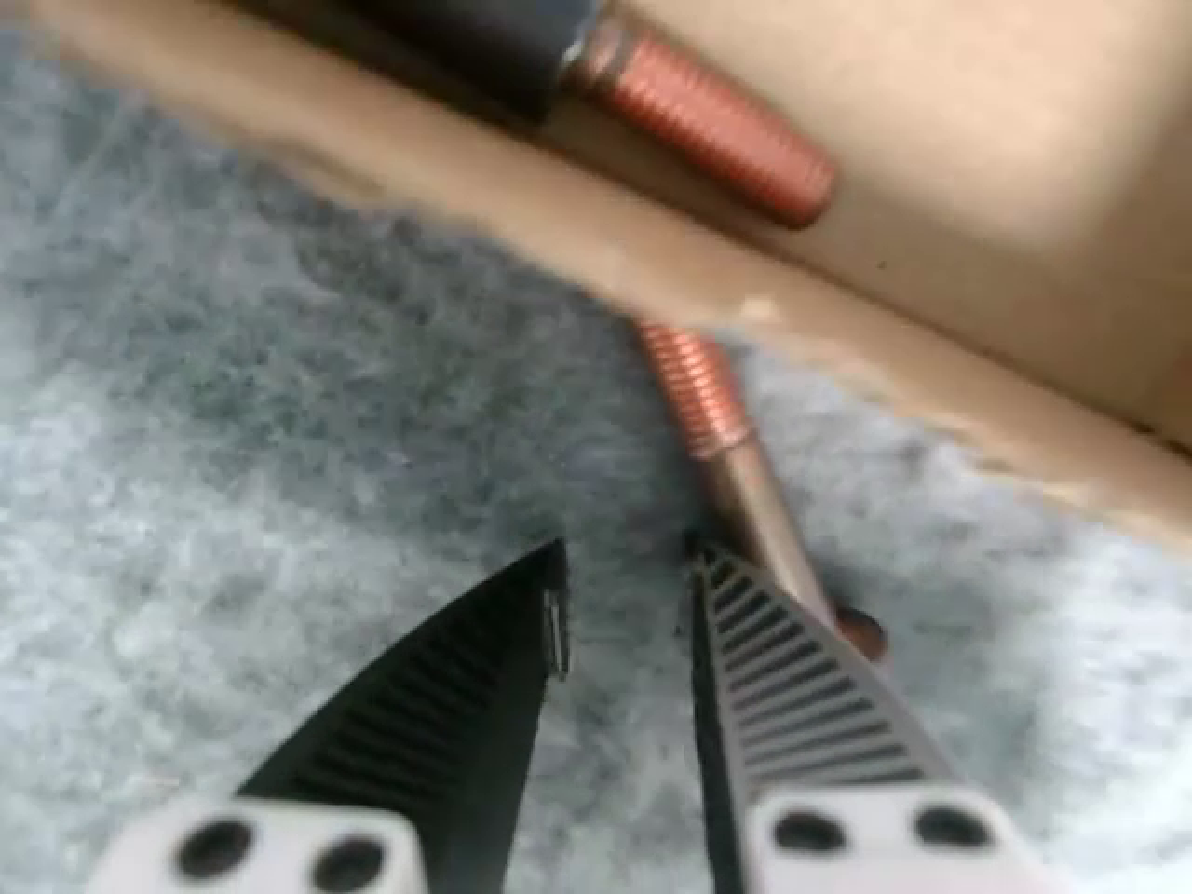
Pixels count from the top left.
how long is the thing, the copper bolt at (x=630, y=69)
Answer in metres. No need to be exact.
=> 0.03
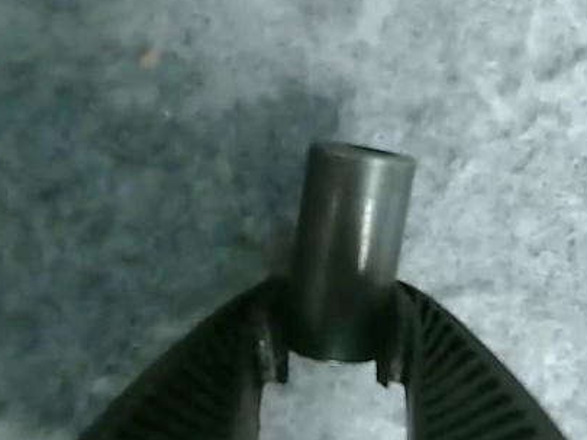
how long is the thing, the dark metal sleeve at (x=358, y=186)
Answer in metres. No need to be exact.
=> 0.04
